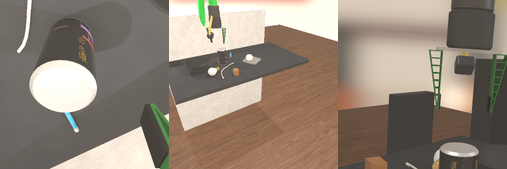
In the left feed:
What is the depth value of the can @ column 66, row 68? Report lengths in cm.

14.6

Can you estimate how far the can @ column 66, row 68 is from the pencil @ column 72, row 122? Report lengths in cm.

24.2

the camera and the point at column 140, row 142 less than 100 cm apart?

yes

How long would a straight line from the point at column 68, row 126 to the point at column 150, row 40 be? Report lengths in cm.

25.1

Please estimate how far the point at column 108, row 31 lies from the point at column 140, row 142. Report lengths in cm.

37.7

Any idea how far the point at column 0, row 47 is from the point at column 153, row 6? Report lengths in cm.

23.2

